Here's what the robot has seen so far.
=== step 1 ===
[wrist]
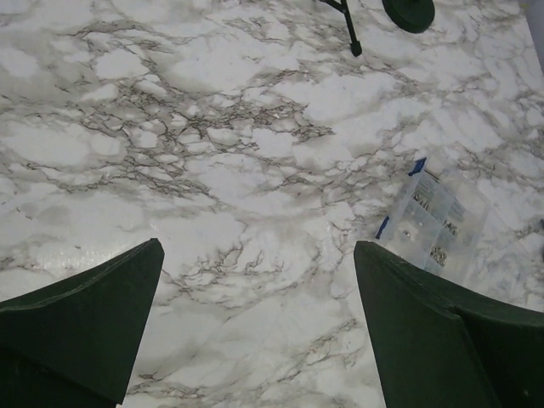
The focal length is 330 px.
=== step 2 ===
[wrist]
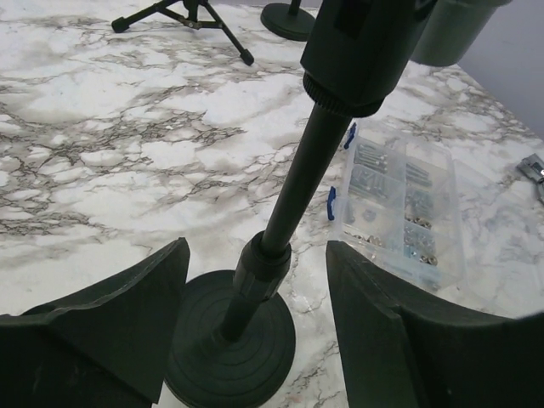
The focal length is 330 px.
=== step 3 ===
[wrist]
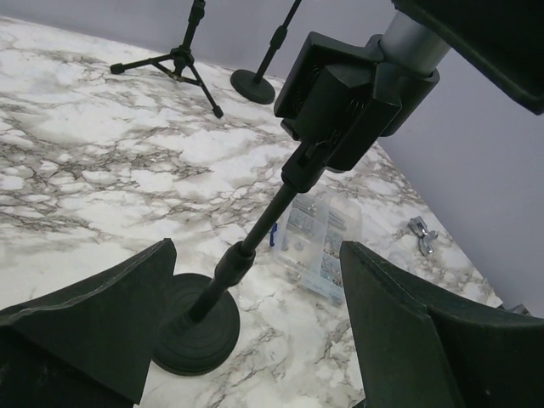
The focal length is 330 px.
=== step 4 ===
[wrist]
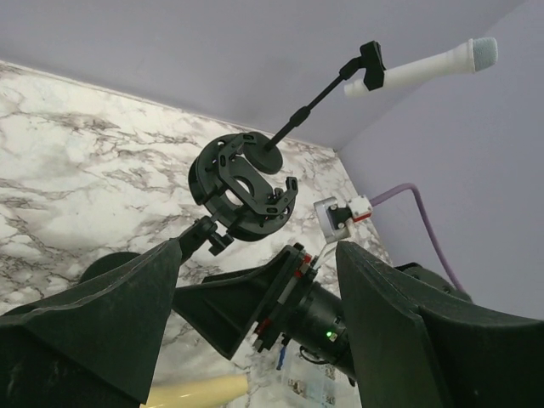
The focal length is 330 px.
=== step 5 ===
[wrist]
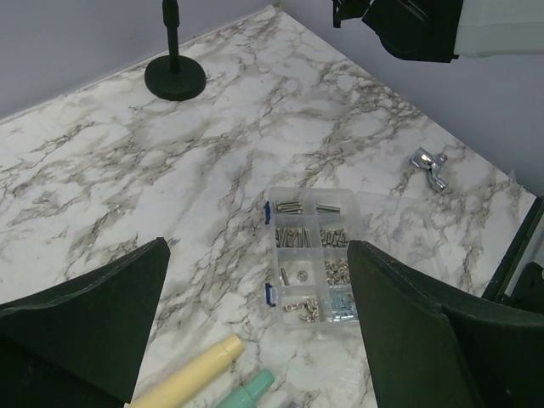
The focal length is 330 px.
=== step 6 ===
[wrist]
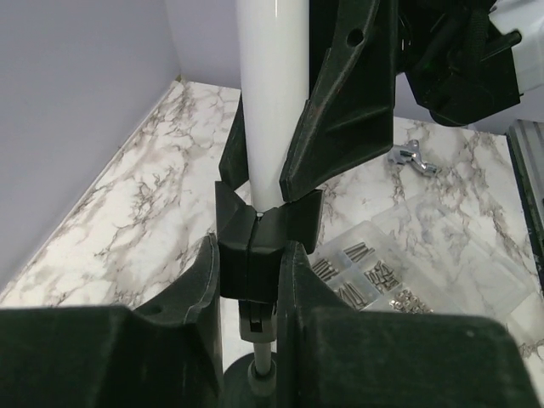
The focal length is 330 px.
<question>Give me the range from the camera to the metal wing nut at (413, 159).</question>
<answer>The camera is separated from the metal wing nut at (413, 159) by 59.5 centimeters.</answer>
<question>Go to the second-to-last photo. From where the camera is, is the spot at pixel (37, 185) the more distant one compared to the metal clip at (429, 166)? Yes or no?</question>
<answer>no</answer>
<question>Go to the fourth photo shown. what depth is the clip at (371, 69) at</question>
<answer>The camera is separated from the clip at (371, 69) by 55.9 centimeters.</answer>
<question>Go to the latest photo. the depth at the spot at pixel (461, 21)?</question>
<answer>Seen from the camera, the spot at pixel (461, 21) lies at a depth of 23.2 centimeters.</answer>
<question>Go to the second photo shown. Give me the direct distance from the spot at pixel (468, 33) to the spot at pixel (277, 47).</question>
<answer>The distance separating the spot at pixel (468, 33) and the spot at pixel (277, 47) is roughly 52.0 centimeters.</answer>
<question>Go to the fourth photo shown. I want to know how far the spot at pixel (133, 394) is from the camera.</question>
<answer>From the lens, the spot at pixel (133, 394) is about 10.0 centimeters away.</answer>
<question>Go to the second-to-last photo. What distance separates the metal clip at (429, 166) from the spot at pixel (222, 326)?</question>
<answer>The estimated distance from the spot at pixel (222, 326) to the metal clip at (429, 166) is 45.8 centimeters.</answer>
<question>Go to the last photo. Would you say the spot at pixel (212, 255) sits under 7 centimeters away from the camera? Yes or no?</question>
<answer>no</answer>
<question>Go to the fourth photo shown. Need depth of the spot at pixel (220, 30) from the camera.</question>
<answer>The z-distance from the camera to the spot at pixel (220, 30) is 54.0 centimeters.</answer>
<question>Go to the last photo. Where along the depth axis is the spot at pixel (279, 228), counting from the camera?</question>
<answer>The spot at pixel (279, 228) lies at roughly 15.0 centimeters from the camera.</answer>
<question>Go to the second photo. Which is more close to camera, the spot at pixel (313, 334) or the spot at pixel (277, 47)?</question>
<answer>Between the spot at pixel (313, 334) and the spot at pixel (277, 47), the one more in the foreground is the spot at pixel (313, 334).</answer>
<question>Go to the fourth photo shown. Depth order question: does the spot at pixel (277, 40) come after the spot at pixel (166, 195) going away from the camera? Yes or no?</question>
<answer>yes</answer>
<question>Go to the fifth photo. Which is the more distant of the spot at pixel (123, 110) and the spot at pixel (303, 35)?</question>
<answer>Of the two, the spot at pixel (123, 110) and the spot at pixel (303, 35), the farther is the spot at pixel (303, 35).</answer>
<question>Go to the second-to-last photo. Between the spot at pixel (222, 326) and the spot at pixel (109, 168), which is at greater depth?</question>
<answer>Comparing how far the spot at pixel (222, 326) and the spot at pixel (109, 168) are from the camera, the farther is the spot at pixel (109, 168).</answer>
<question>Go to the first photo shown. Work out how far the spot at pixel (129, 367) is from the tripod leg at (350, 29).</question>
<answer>The straight-line distance between the spot at pixel (129, 367) and the tripod leg at (350, 29) is 54.2 centimeters.</answer>
